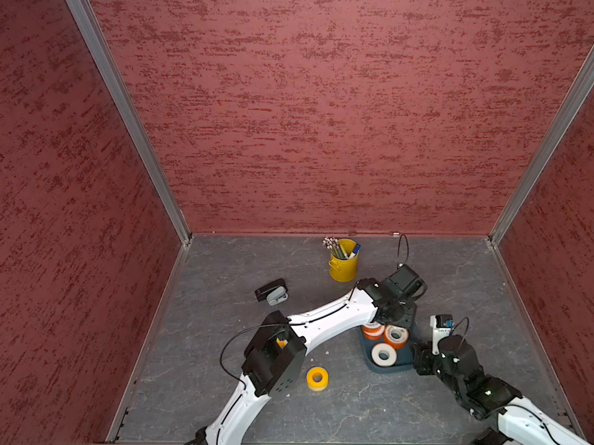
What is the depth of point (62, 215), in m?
0.687
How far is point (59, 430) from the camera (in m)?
0.685
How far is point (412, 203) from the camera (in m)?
1.160
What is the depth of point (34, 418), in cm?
62.8
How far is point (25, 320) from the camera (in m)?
0.608
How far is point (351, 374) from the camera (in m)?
0.898
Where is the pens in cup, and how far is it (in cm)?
(331, 243), 97.9 cm
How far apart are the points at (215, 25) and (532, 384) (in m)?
1.207
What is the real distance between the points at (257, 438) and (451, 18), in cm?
108.4
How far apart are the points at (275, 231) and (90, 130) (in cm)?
63.9
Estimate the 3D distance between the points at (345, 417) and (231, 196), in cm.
79.3
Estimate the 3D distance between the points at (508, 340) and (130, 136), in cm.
125.2
